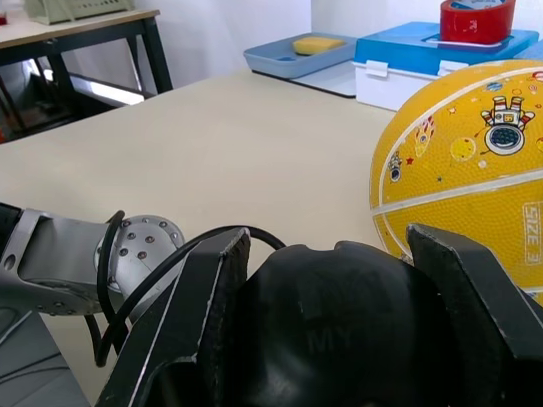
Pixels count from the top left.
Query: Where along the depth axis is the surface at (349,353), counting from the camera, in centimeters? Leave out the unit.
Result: 6.5
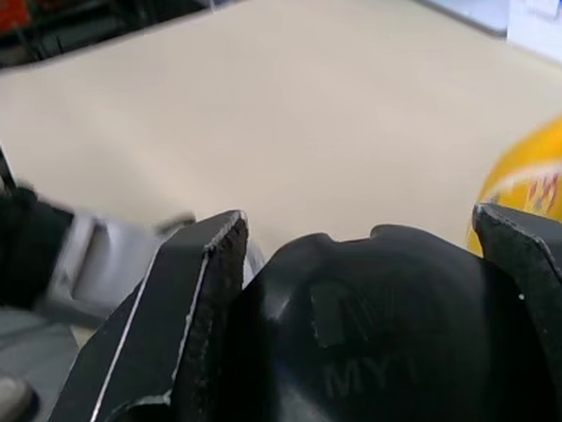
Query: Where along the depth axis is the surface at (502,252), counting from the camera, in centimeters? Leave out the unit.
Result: 8.6
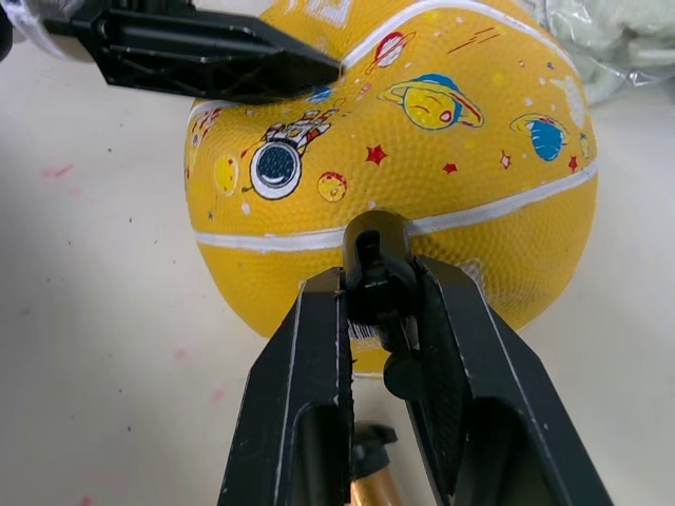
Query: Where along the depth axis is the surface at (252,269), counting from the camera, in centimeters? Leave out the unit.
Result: 13.5
